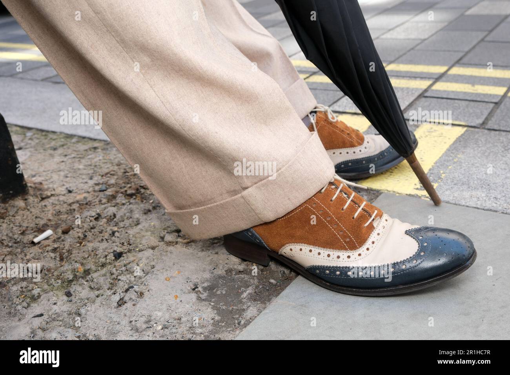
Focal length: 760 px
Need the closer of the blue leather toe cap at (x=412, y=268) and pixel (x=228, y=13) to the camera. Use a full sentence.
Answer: Comparing how far the blue leather toe cap at (x=412, y=268) and pixel (x=228, y=13) are from the camera, the nearer is the blue leather toe cap at (x=412, y=268).
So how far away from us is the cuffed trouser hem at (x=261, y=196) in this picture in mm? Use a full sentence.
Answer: Measured from the camera, the cuffed trouser hem at (x=261, y=196) is 867 mm away.
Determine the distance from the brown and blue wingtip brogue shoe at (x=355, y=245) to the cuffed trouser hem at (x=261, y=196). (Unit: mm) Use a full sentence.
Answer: Going straight from the brown and blue wingtip brogue shoe at (x=355, y=245) to the cuffed trouser hem at (x=261, y=196) covers 128 mm.
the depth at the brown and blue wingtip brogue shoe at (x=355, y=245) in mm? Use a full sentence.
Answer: Along the camera's viewing axis, the brown and blue wingtip brogue shoe at (x=355, y=245) is 897 mm out.
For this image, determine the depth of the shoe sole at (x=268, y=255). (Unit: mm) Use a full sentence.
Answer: The depth of the shoe sole at (x=268, y=255) is 955 mm.
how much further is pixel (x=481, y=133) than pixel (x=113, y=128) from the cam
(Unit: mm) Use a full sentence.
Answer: Relative to pixel (x=113, y=128), pixel (x=481, y=133) is further back by 401 mm.
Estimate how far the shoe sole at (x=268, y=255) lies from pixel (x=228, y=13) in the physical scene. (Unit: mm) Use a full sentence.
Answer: The distance of pixel (x=228, y=13) from the shoe sole at (x=268, y=255) is about 364 mm.
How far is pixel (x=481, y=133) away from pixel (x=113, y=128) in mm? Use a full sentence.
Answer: The estimated distance from pixel (x=113, y=128) to pixel (x=481, y=133) is 673 mm.
